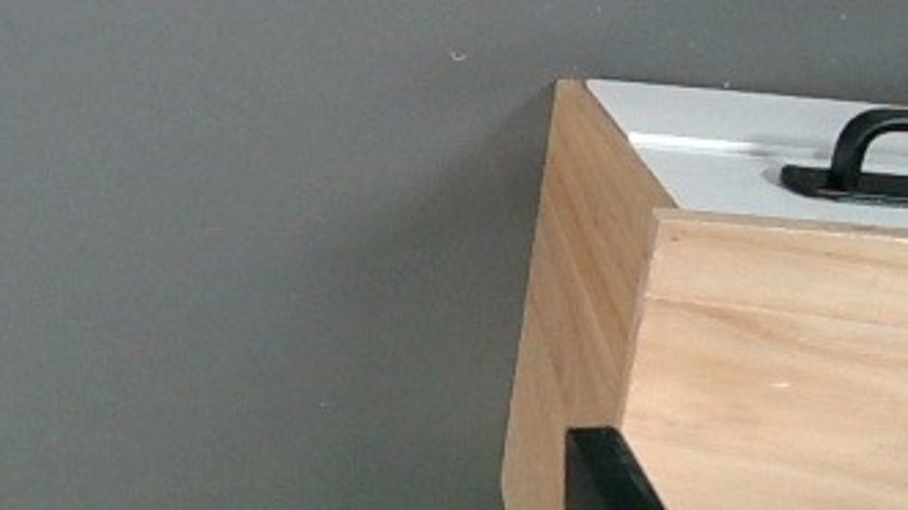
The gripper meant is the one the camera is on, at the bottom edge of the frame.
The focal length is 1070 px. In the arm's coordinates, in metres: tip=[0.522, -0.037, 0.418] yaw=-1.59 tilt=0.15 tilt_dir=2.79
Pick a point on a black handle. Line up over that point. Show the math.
Black handle: at (846, 182)
Spot straight below the gripper: (345, 34)
Gap right in the image ≈ 0.203 m
Gap up in the image ≈ -0.033 m
Image right, in the arm's axes = (cos(yaw), sin(yaw)) = (cos(-1.59), sin(-1.59)) = (-0.019, -1.000)
Image up, in the arm's axes = (-sin(yaw), cos(yaw)) = (1.000, -0.019)
Move = gap right × image right + gap up × image up = 0.203 × (-0.019, -1.000) + (-0.033) × (1.000, -0.019) = (-0.037, -0.202) m
Goal = tip + move = (0.522, -0.037) + (-0.037, -0.202) = (0.485, -0.239) m
Length of the move = √((-0.037)² + (-0.202)²) = 0.205 m
Lined up to begin with (within 0.02 m)? 0.205 ≥ 0.02, so no
